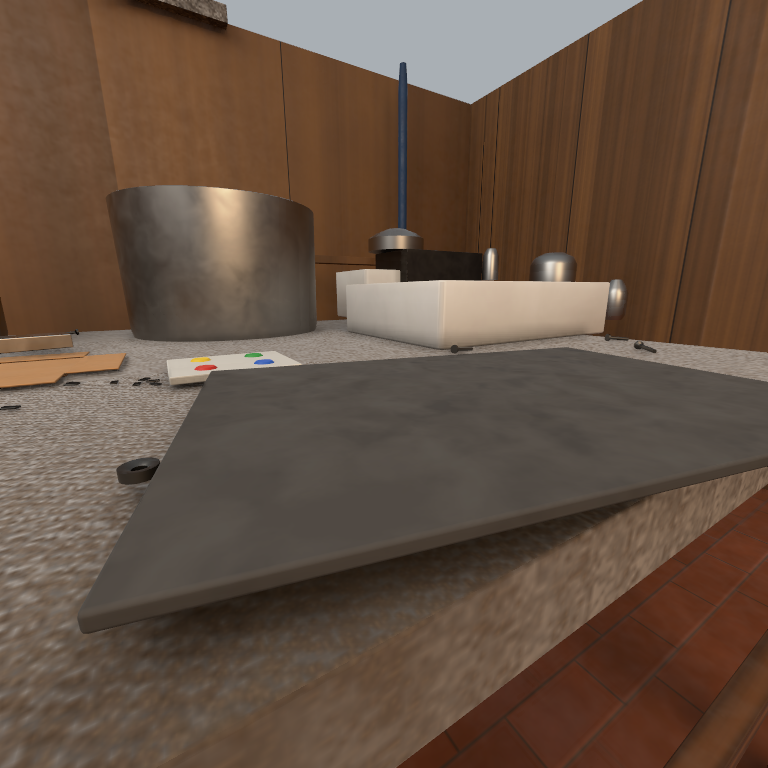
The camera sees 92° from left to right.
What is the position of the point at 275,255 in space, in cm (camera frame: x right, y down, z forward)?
(-26.3, -31.2, 89.8)

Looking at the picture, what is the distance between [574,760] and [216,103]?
2.933 metres

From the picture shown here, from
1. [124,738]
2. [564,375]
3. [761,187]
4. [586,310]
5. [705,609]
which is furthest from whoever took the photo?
[761,187]

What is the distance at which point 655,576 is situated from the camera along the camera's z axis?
1185 millimetres

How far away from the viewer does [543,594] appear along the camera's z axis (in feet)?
0.538

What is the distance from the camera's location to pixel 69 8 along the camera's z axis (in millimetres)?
1685

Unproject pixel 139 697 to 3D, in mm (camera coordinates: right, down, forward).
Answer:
(-68, 87, 103)

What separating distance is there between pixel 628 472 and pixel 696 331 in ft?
7.287

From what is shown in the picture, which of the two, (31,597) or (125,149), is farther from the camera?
(125,149)

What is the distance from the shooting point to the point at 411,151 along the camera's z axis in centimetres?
269.2

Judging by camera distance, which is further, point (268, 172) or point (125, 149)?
point (268, 172)

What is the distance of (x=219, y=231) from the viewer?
81.7cm

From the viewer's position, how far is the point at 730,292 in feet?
5.616

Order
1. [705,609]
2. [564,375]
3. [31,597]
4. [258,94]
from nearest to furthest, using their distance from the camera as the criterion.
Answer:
[31,597] < [564,375] < [705,609] < [258,94]

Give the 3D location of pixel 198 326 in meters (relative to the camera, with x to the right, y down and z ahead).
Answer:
(-0.429, -0.133, 0.856)

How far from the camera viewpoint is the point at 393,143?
2.610m

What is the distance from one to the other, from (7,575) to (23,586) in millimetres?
13

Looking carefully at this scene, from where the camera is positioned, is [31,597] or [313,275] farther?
[313,275]

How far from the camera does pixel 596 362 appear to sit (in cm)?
44.2

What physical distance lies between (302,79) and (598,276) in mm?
2137

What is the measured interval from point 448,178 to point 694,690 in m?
3.098

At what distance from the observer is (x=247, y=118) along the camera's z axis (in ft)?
6.981

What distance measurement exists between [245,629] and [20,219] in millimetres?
2474
